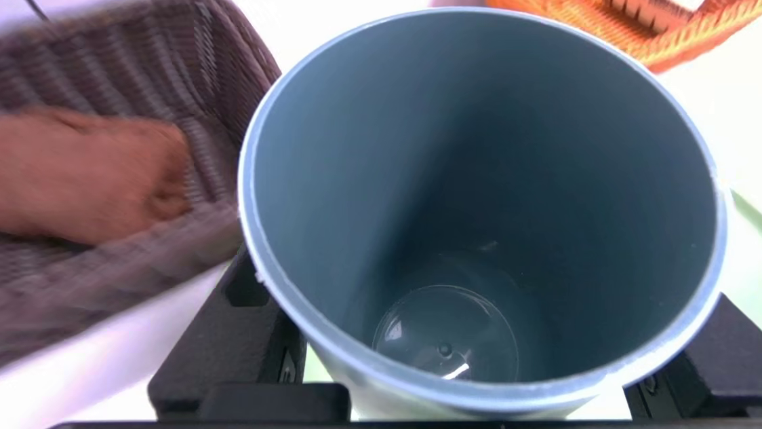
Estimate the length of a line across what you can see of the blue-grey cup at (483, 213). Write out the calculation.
Real span ≈ 7.4 cm
Endpoints: (241, 215), (725, 212)
Apparent span = sqrt((725 - 241)^2 + (215 - 212)^2) = 484 px
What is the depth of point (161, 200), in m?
0.261
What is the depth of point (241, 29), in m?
0.291
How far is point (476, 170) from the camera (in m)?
0.128
